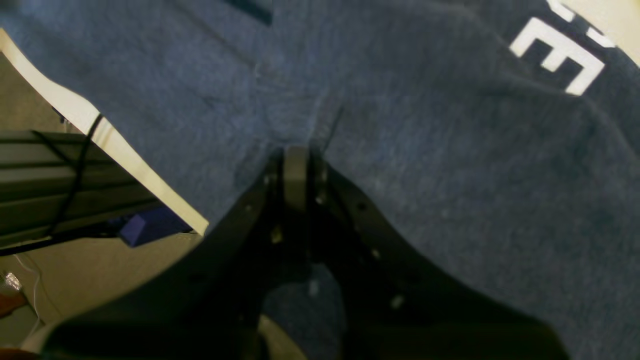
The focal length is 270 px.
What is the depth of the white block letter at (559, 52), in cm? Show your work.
Physical size ≈ 1.5 cm
Edges: (547, 69), (570, 38)
Size in the image = sqrt((570 - 547)^2 + (69 - 38)^2) = 39 px
Distance from the camera = focal length * physical size / size in the image = 270 * 1.5 / 39 = 10.4 cm
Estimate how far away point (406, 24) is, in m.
0.122
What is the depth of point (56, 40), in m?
0.176
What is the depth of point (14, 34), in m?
0.182
